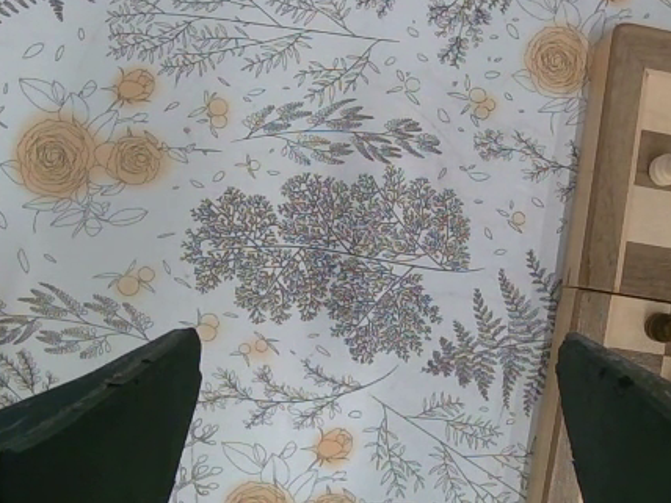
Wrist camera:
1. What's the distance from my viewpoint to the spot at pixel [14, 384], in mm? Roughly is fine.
331 millimetres
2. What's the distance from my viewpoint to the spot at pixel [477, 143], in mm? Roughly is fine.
336 millimetres
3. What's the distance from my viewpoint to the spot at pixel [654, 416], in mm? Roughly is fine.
91 millimetres
